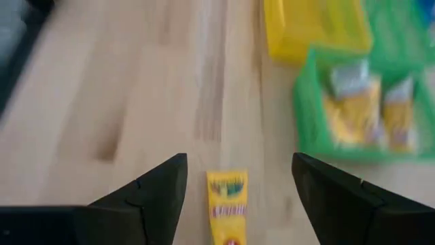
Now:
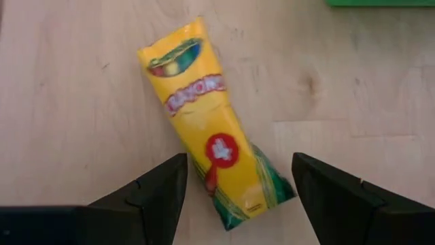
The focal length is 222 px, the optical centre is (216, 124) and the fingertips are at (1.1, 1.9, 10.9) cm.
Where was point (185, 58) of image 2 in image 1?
[232, 188]
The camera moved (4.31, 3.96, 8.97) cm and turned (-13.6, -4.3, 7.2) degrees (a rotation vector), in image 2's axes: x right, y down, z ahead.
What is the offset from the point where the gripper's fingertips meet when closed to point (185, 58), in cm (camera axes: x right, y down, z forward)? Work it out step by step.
Same point in image 1: (232, 188)
Lens distortion: small
Without the rotation = (232, 188) rotated by (13.6, 4.3, -7.2) degrees = (252, 131)
Parallax in y = 131 − 58 = 73 px
Pixels from centre = 131 − 124 = 7 px
Depth = (focal length × move down − pixels from centre × move ahead) / parallax = (222 × 3.96 − 7 × 8.97) / 73 = (879.12 − 62.79) / 73 = 816.33 / 73 = 11.2 cm
Right of the camera = (x − centre x) × depth / focal length = (185 − 216) × 11.2 / 222 = -1.6 cm
Down from the camera = (y − centre y) × depth / focal length = (58 − 124) × 11.2 / 222 = -3.3 cm
Offset = (right, down, depth) − fingertips = (-1.6, -3.3, 11.2) − (1.1, 1.9, 10.9) = (-2.7, -5.2, 0.3) cm
If I closed now, would that point be between the fingertips? no
